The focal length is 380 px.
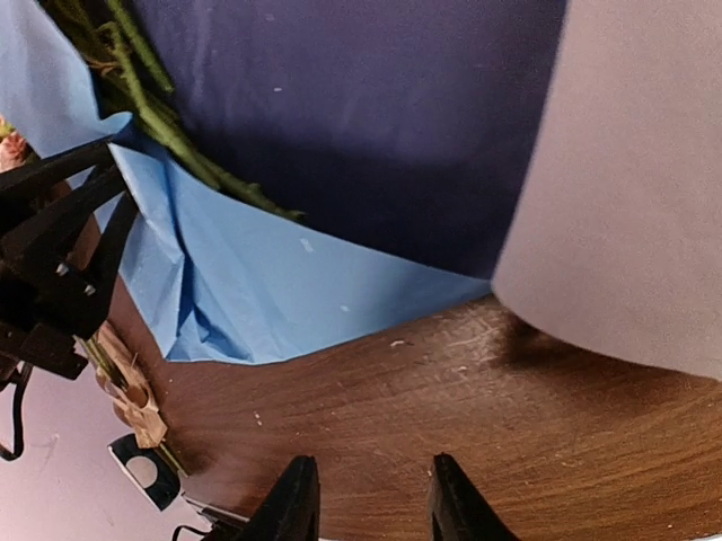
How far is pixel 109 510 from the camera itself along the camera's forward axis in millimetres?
459

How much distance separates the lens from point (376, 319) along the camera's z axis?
104 mm

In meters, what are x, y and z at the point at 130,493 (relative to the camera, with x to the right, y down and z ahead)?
(-0.411, 0.391, 0.497)

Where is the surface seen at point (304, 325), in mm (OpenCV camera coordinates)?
(-20, 18, 123)

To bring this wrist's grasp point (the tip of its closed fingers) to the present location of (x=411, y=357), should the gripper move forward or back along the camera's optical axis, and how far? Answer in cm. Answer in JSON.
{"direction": "forward", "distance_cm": 3.1}

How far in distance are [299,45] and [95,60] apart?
123 millimetres

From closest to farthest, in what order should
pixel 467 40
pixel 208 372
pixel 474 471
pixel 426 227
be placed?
pixel 467 40, pixel 426 227, pixel 474 471, pixel 208 372

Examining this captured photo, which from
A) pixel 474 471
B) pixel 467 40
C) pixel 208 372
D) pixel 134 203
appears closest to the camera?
pixel 467 40

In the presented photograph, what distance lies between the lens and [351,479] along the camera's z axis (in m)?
0.180

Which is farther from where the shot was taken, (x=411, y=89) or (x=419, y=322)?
(x=419, y=322)

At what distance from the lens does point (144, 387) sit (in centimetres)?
31.4

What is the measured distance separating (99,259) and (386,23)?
0.164 m

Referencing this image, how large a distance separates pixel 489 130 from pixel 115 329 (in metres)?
0.369

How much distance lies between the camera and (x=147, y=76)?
135mm

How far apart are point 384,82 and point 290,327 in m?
0.085

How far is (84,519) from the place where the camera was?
0.421m

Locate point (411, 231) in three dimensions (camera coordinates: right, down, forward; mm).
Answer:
(12, -10, 104)

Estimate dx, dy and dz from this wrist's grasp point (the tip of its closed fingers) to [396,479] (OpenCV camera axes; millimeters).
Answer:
(12, 43, 67)

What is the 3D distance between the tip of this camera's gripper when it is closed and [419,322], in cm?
4.7

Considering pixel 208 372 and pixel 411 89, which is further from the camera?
pixel 208 372

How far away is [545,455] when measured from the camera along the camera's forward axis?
0.359 ft

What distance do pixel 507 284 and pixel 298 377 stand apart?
12.3 cm

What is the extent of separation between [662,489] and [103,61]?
29.2 cm

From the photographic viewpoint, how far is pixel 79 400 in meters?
0.498

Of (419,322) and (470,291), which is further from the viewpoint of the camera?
(419,322)

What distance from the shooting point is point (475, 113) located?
0.269 feet

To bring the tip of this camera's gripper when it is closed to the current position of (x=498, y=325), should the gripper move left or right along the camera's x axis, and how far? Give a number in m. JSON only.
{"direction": "right", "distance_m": 0.035}
